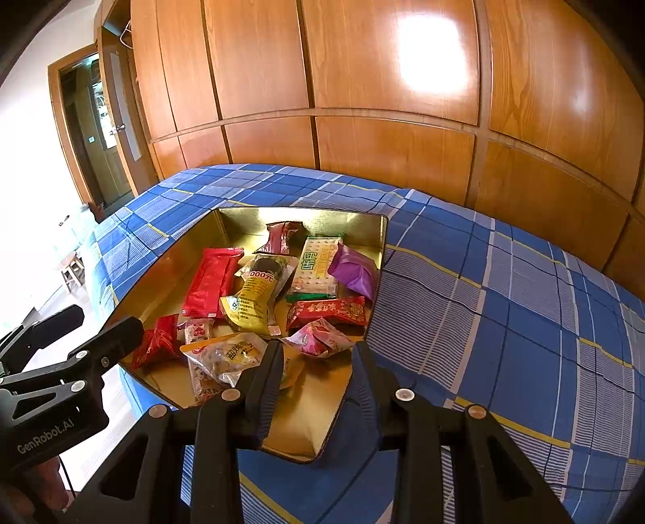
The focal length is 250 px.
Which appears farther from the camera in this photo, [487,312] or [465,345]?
[487,312]

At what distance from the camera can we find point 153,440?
0.161 ft

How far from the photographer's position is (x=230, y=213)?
364mm

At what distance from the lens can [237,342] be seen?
7.70 inches

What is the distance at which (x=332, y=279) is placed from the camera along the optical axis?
26.3 centimetres

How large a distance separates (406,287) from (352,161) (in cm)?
38.4

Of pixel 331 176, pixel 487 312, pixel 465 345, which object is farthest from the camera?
pixel 331 176

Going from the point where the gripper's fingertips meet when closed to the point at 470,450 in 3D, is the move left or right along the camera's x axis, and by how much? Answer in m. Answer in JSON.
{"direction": "right", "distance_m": 0.043}

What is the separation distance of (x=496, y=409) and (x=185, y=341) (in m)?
0.303

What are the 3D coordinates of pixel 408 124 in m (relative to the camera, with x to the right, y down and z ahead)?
(0.181, -0.310, 0.394)

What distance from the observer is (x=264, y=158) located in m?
0.673

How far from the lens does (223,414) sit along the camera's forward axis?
6.6 cm

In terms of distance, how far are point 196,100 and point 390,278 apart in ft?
3.005

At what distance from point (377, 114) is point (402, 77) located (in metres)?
0.105

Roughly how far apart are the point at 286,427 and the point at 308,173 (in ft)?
1.743

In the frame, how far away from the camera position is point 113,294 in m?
0.313

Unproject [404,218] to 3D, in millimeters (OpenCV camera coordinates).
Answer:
(140, -100, 372)

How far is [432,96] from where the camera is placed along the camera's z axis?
12.90 inches

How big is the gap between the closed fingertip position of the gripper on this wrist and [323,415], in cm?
8.7

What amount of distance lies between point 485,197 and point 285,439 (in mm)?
513

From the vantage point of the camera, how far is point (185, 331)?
8.65 inches

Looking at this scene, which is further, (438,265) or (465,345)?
(438,265)

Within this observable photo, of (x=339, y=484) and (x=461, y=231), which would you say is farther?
(x=461, y=231)

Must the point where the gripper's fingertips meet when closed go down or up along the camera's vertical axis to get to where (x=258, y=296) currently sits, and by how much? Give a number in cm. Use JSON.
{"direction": "up", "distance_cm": 2.2}

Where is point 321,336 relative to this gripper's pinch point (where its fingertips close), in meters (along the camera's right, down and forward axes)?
(0.002, 0.008, 0.065)

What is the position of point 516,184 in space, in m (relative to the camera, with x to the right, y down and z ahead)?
(0.375, -0.183, 0.329)

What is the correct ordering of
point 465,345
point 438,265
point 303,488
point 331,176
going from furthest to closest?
point 331,176
point 438,265
point 465,345
point 303,488
